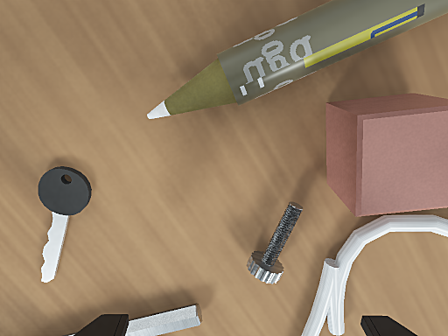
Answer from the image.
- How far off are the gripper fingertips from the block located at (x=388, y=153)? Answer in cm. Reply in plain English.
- Distance from the fingertips to the block located at (x=388, y=153): 7.5 centimeters.
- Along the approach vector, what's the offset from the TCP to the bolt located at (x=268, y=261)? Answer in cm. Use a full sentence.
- The fingertips would draw even with the bolt located at (x=268, y=261) after a forward move of 1.5 centimeters.
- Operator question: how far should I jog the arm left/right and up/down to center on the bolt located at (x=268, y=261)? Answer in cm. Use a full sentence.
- You point straight at the bolt located at (x=268, y=261) after moving 1.0 centimeters right and 1.4 centimeters up.
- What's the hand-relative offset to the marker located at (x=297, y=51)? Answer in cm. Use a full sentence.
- Measured from the fingertips in the gripper frame, the marker located at (x=297, y=51) lies 1.4 centimeters right, 9.2 centimeters up and 0.9 centimeters forward.
